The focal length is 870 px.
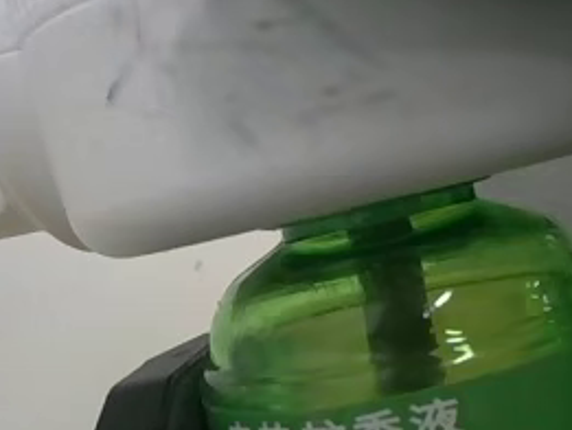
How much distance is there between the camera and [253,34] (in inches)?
2.46

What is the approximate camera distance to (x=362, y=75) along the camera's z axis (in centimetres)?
6.2

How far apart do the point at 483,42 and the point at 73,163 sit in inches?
1.28

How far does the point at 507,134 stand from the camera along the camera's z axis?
0.206ft

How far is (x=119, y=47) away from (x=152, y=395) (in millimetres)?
33

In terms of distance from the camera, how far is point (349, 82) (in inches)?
2.43

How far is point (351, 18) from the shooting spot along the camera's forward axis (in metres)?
0.06

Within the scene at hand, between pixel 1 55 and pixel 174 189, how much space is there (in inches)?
0.87

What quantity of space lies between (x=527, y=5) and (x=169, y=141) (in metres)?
0.03

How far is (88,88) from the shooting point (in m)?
0.07

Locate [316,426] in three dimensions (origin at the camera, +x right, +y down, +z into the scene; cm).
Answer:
(0.3, 1.7, 7.0)

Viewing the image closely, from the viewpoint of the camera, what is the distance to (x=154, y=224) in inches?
2.65

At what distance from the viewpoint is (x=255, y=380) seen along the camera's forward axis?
75mm

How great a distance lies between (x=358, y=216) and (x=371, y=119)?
15 mm

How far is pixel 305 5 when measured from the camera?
0.202ft

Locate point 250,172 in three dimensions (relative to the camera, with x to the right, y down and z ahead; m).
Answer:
(-0.002, -0.003, 0.064)

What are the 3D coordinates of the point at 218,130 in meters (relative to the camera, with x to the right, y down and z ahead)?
(-0.005, -0.006, 0.064)
